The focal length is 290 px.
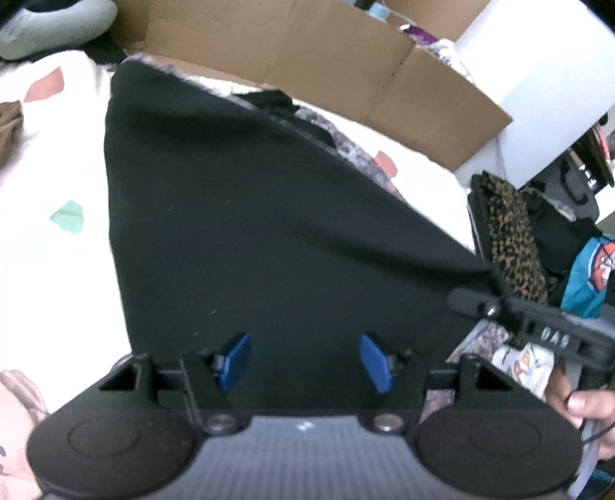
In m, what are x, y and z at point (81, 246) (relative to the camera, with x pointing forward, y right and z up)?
(0.209, -0.224, 0.025)

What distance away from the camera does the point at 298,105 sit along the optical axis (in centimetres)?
37.5

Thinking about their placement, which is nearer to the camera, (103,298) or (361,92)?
(103,298)

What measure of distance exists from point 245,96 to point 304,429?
41.8 centimetres

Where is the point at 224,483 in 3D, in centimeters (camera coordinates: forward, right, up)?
(4.0, -1.6, -3.9)

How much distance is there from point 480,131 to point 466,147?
46 mm

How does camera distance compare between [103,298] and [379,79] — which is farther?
[379,79]

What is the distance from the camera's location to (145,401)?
61 millimetres

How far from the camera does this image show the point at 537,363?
15.48 inches

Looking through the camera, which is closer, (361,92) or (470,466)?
(470,466)

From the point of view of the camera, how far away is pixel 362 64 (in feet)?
1.253

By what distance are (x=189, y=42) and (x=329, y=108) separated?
0.311m

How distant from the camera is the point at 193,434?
0.171ft

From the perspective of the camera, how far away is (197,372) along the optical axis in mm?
78

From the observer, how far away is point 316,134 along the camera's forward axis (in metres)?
0.365

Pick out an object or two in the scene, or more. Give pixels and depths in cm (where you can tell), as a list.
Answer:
- leopard-print garment [511, 239]: 37.6 cm
- black shorts [250, 231]
- cardboard box [346, 65]: 39.1 cm
- white bedsheet [50, 173]

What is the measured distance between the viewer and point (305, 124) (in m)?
0.364

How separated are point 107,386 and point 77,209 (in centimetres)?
25.9
